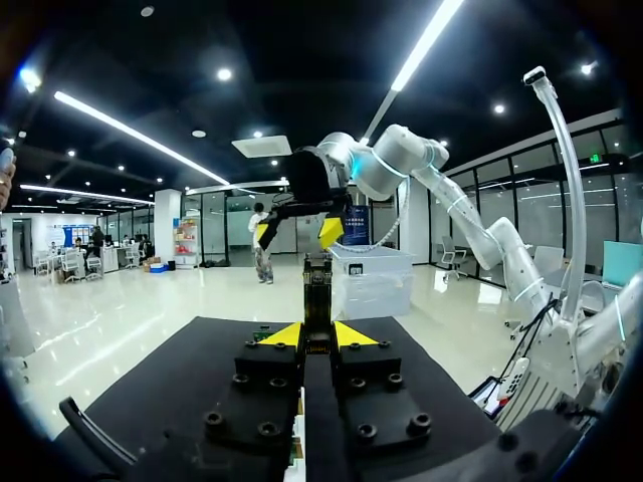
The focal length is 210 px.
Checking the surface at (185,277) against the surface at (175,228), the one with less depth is the surface at (185,277).
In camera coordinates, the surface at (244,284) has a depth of 394 cm.
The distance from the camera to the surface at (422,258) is 530 cm.
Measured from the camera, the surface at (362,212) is 524 cm away.
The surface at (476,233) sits 54 cm from the camera.
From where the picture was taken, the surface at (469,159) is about 366 cm away.
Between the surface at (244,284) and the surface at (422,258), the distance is 448 cm.
